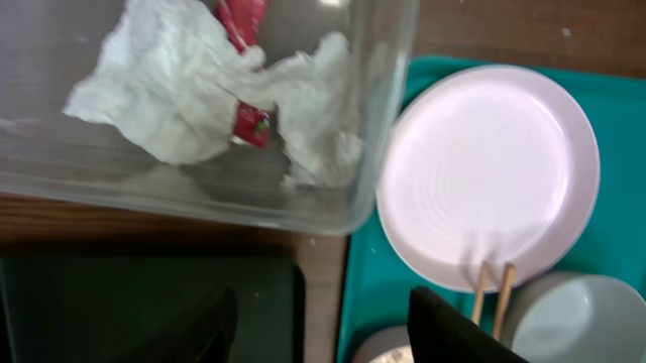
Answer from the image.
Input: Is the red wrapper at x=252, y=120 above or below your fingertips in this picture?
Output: Above
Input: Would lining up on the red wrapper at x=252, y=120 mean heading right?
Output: No
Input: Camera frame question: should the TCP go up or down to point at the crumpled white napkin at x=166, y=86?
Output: up
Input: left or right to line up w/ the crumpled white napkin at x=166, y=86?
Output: left
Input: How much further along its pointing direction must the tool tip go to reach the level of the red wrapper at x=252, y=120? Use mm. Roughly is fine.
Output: 160
